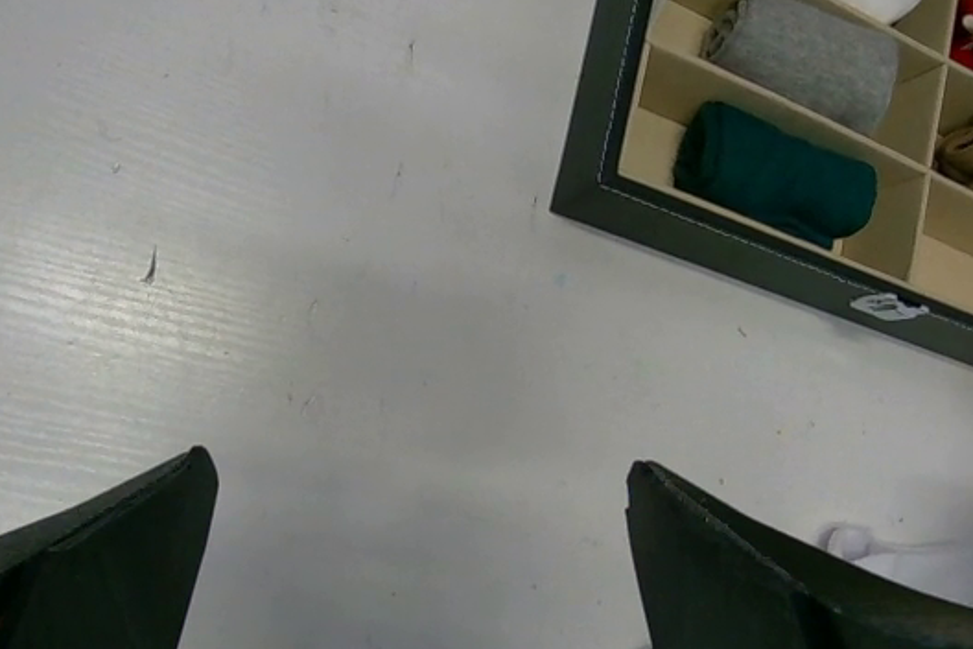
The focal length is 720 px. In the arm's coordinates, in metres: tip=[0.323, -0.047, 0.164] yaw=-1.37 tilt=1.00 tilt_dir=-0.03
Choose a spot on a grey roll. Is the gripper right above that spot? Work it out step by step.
Grey roll: pixel (824, 61)
Going straight down, the gripper lands at: (307, 458)
Offset right in the image: about 0.212 m
Offset up in the image: about 0.178 m
Image right, in the arm's axes = (cos(yaw), sin(yaw)) = (cos(-1.37), sin(-1.37)) = (0.199, -0.980)
Image up, in the arm's axes = (-sin(yaw), cos(yaw)) = (0.980, 0.199)
Move = offset right * image right + offset up * image up = 0.212 * (0.199, -0.980) + 0.178 * (0.980, 0.199) = (0.217, -0.172) m
Goal = tip + move = (0.323, -0.047) + (0.217, -0.172) = (0.540, -0.219) m
Distance to move = sqrt(0.217^2 + (-0.172)^2) = 0.277 m
Lined up (within 0.02 m)? 0.277 >= 0.02, so no
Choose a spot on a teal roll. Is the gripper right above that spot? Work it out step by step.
Teal roll: pixel (738, 161)
Going straight down, the gripper lands at: (307, 458)
Offset right in the image: about 0.174 m
Offset up in the image: about 0.131 m
Image right, in the arm's axes = (cos(yaw), sin(yaw)) = (cos(-1.37), sin(-1.37)) = (0.199, -0.980)
Image up, in the arm's axes = (-sin(yaw), cos(yaw)) = (0.980, 0.199)
Move = offset right * image right + offset up * image up = 0.174 * (0.199, -0.980) + 0.131 * (0.980, 0.199) = (0.163, -0.144) m
Goal = tip + move = (0.323, -0.047) + (0.163, -0.144) = (0.486, -0.191) m
Distance to move = sqrt(0.163^2 + (-0.144)^2) = 0.217 m
Lined up (within 0.02 m)? 0.217 >= 0.02, so no
